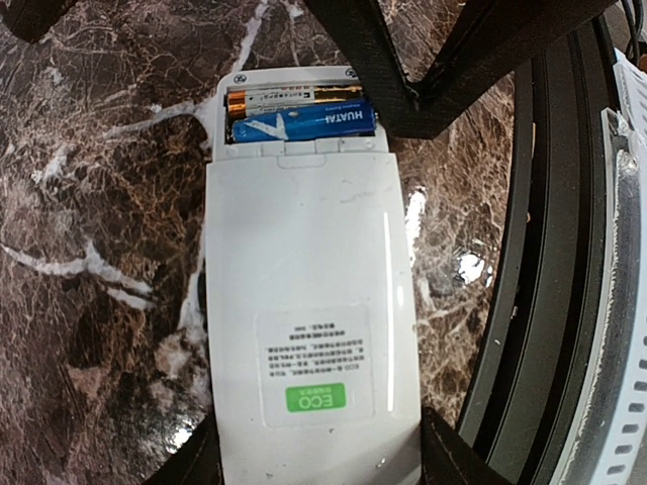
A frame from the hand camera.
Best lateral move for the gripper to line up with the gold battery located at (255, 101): left.
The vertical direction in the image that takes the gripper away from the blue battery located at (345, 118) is down.
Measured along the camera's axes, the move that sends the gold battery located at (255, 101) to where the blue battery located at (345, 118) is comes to 2.7 cm to the right, 0.7 cm down and 0.3 cm back.
